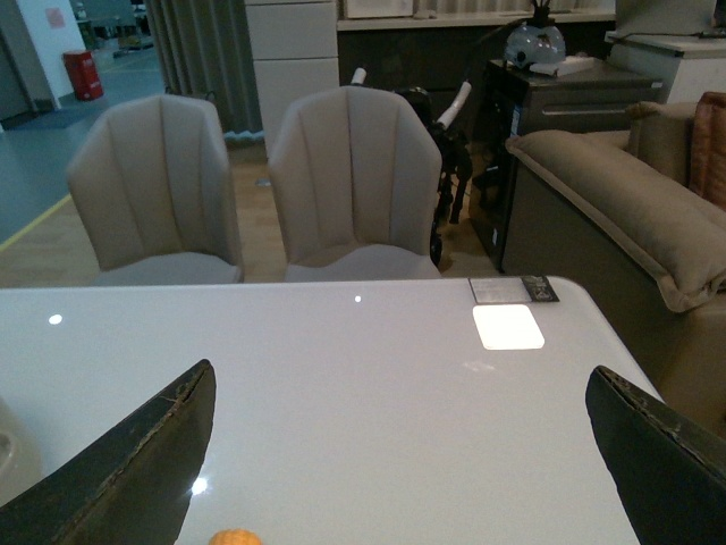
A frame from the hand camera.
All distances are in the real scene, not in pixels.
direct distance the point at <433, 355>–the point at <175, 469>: 584 mm
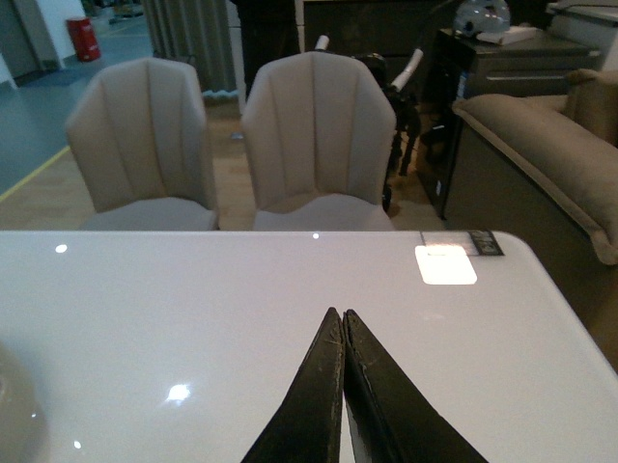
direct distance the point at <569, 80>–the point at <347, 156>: 966 mm
